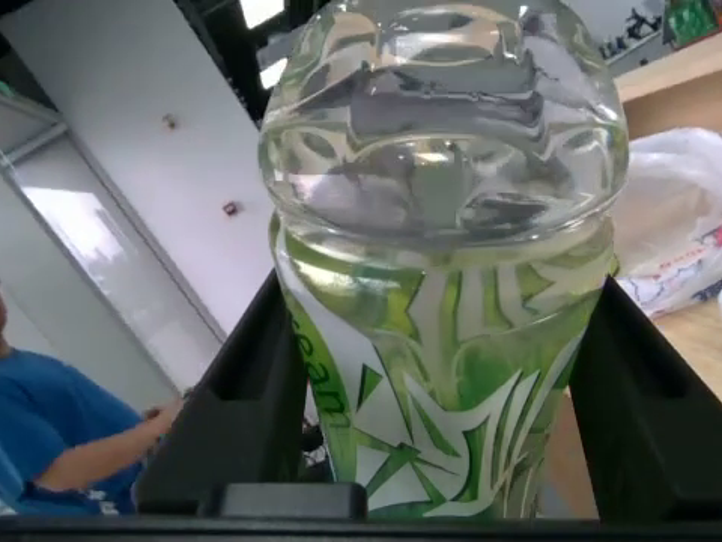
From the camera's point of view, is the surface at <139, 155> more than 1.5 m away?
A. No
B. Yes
B
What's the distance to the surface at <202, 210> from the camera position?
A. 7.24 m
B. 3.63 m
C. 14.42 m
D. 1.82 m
B
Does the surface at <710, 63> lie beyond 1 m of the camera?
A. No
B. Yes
A
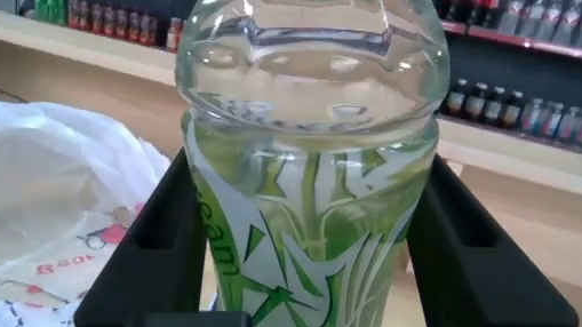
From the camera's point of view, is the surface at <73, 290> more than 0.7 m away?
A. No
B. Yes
A
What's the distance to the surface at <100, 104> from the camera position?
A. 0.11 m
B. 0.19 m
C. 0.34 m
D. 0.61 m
D
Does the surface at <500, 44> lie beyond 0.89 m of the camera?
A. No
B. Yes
B
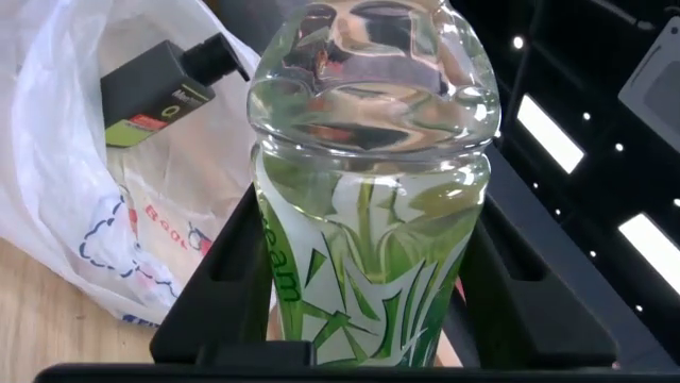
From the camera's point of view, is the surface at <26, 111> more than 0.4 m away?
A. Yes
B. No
B
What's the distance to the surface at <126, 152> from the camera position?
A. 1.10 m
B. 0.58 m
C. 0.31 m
C
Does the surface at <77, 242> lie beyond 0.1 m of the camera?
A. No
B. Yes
B
